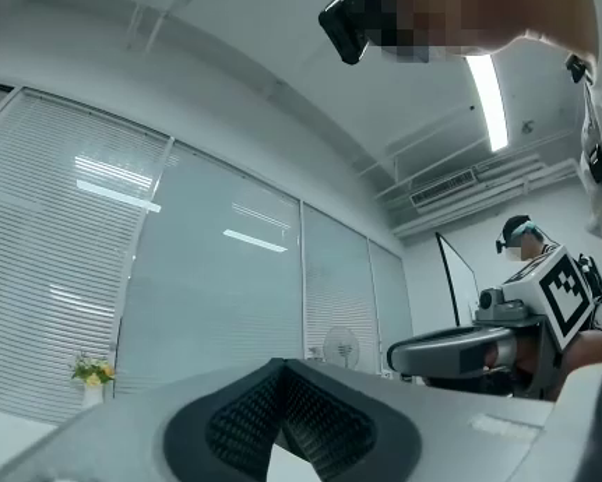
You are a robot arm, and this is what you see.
Q: Let me know the depth of pixel column 168, row 379. Give it in mm.
A: 712 mm
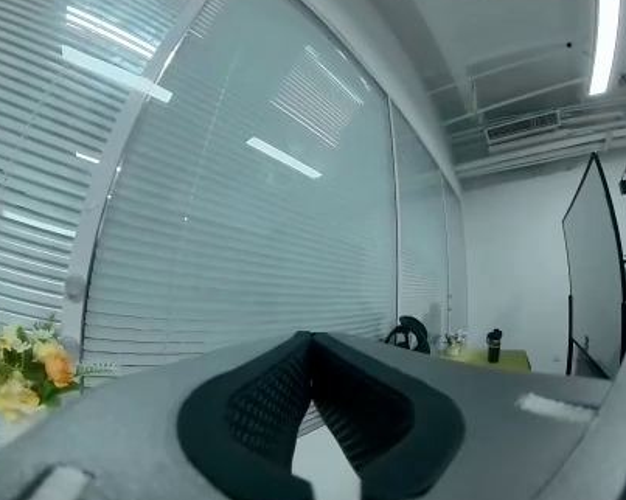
Q: Let me know the depth of pixel column 510, row 289. Give it in mm.
A: 2249 mm
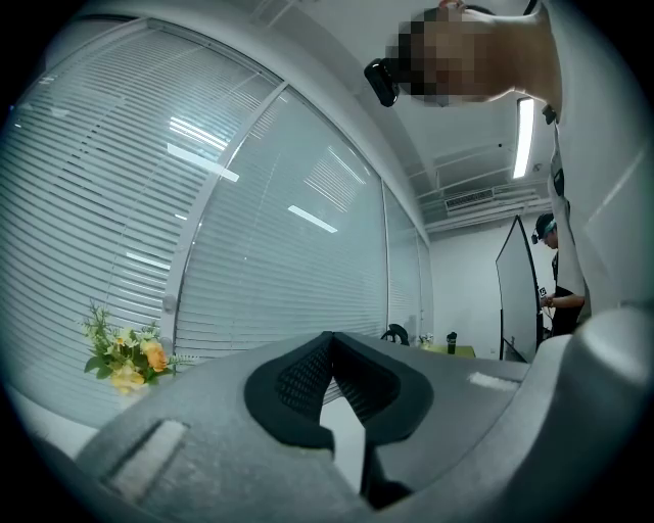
Q: Let me know the depth of pixel column 427, row 187. Give it in mm.
A: 2535 mm
